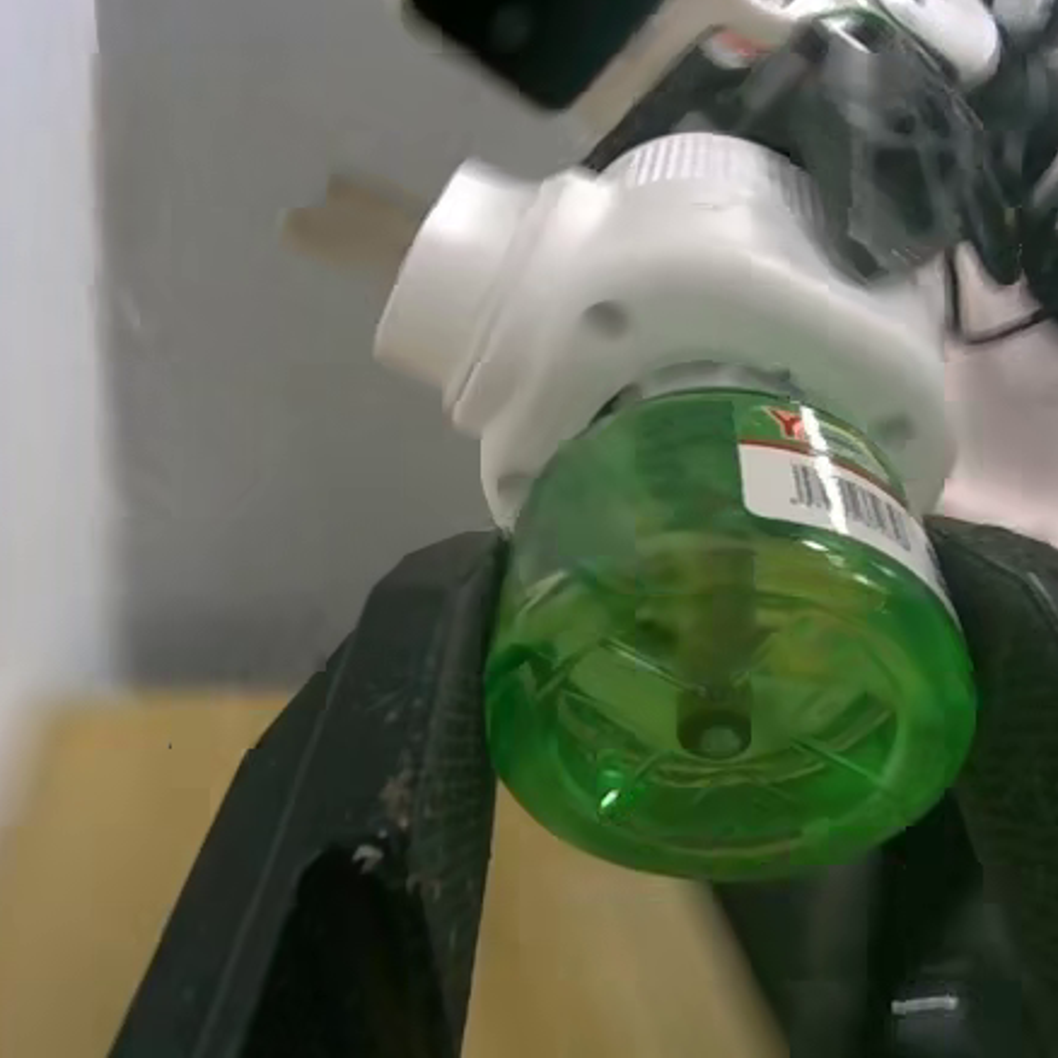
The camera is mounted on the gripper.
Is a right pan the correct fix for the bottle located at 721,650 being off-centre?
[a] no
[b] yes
[b] yes
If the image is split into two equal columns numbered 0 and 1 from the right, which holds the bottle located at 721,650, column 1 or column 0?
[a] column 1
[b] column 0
[b] column 0
